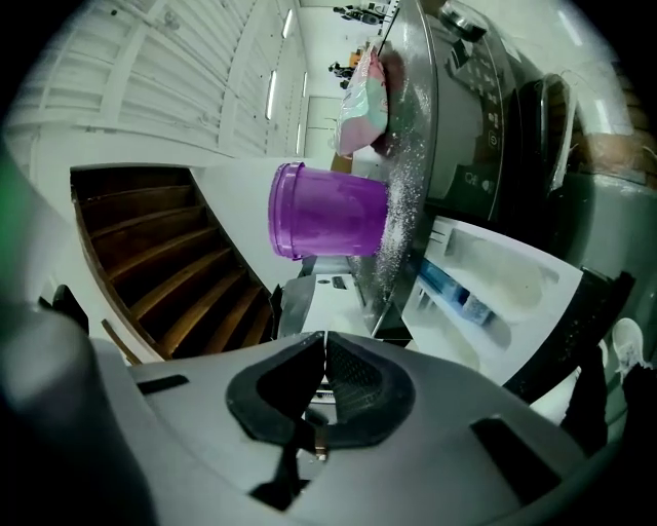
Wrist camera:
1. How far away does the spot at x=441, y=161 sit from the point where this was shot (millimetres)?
112 millimeters
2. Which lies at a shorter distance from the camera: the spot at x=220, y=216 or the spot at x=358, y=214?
The spot at x=358, y=214
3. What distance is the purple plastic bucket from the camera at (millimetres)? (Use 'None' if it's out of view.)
205 millimeters
